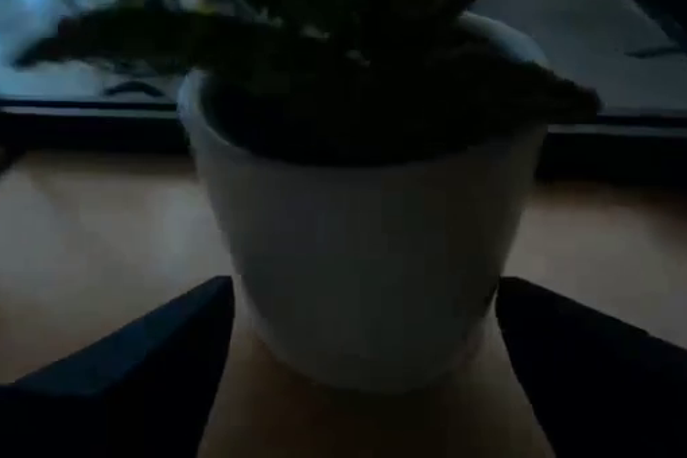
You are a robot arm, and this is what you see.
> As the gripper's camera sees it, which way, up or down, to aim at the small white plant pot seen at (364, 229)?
Up.
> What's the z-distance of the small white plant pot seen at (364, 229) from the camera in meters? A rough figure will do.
Approx. 0.07 metres.
